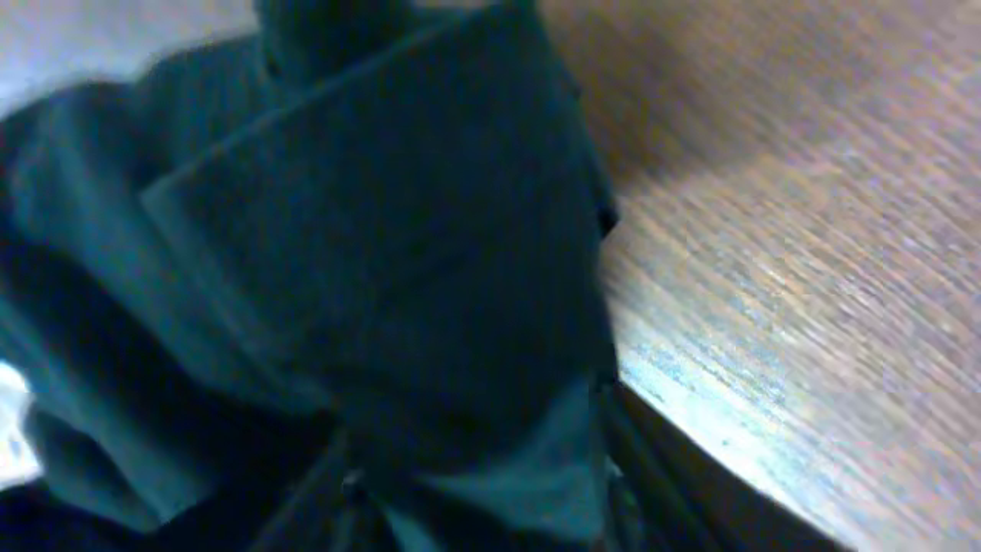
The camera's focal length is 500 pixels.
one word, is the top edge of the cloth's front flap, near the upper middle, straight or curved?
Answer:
Straight
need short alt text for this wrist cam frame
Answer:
Dark teal cloth on wood-grain surface
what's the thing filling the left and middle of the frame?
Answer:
It's a piece of dark blue-green fabric, bunched and folded.
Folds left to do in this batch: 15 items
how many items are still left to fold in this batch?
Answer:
15 items
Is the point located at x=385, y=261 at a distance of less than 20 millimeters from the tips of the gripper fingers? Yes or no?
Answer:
no
